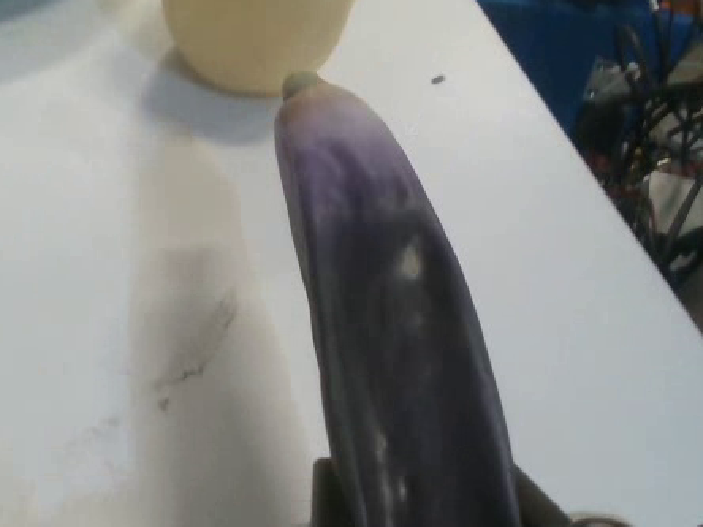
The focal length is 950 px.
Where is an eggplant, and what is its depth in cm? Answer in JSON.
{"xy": [415, 417], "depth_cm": 16.1}
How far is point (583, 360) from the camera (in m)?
0.318
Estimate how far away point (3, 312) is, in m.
0.268
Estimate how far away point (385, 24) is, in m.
0.404
